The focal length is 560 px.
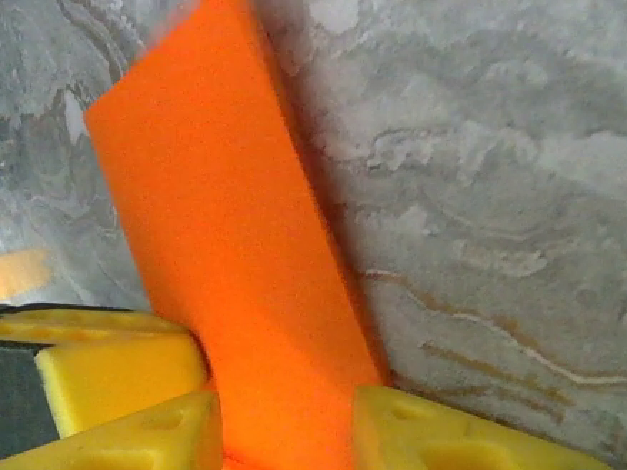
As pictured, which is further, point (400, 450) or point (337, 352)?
point (337, 352)

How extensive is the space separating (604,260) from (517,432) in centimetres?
2.6

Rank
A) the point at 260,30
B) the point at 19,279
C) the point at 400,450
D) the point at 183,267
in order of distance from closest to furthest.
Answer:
1. the point at 400,450
2. the point at 260,30
3. the point at 183,267
4. the point at 19,279

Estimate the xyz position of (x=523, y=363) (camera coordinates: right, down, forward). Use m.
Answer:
(0.028, 0.017, 0.078)

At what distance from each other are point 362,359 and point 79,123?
5.16 inches

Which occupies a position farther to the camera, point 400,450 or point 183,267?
point 183,267

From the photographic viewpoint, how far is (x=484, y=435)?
75mm

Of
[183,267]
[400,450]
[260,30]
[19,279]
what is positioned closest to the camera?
[400,450]

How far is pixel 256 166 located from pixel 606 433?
0.07 m

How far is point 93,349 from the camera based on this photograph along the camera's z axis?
13.3 cm

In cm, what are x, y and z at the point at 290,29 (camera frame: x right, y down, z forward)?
(-0.4, -3.5, 9.2)

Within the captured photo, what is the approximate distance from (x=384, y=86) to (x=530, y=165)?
0.95 inches

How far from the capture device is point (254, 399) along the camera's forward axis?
5.20 inches

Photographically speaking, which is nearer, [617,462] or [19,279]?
[617,462]

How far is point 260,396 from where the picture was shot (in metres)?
0.13

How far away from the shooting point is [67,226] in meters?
0.22

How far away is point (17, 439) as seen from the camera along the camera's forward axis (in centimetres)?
13.1

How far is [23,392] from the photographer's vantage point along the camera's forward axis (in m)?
0.13

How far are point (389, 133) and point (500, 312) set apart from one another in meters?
0.03

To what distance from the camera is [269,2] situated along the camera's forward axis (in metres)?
0.09

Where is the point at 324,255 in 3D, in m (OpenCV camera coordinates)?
(0.002, 0.003, 0.098)

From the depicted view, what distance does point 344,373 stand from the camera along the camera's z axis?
103mm

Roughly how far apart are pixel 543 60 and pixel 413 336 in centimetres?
4.7
